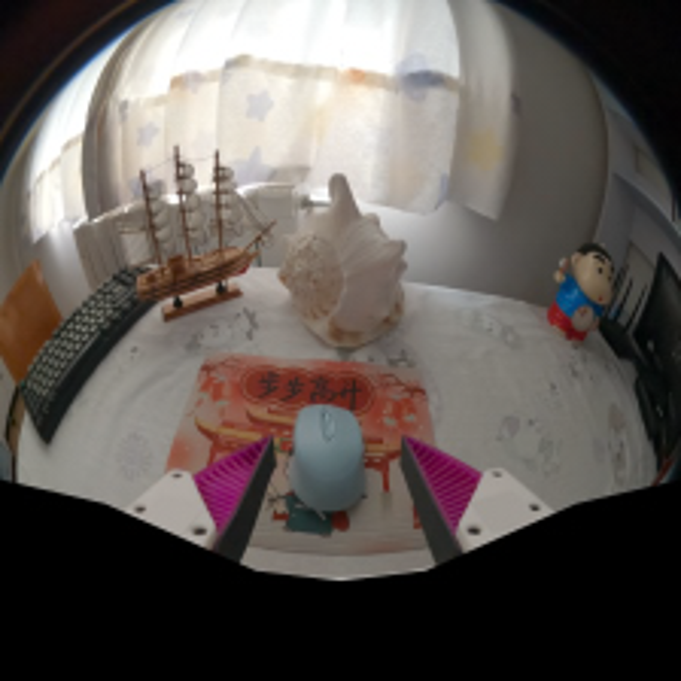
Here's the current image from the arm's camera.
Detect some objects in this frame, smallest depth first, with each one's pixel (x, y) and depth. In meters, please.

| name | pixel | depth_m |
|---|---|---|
| light blue computer mouse | [326, 466] | 0.173 |
| red mouse pad | [235, 402] | 0.254 |
| large white seashell | [342, 272] | 0.298 |
| wooden model sailing ship | [193, 281] | 0.311 |

